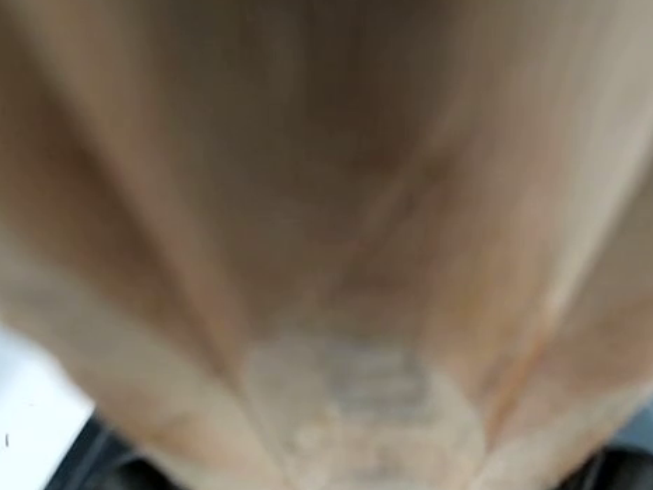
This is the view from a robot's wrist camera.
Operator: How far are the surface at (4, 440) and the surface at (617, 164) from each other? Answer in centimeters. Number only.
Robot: 32.3
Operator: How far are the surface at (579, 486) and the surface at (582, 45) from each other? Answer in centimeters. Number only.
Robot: 5.7
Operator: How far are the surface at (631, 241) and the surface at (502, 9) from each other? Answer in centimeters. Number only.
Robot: 2.6
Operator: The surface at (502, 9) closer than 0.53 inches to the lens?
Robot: no
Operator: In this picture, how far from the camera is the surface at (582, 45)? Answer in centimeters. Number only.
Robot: 3.2
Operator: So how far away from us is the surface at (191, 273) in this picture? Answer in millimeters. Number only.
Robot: 43
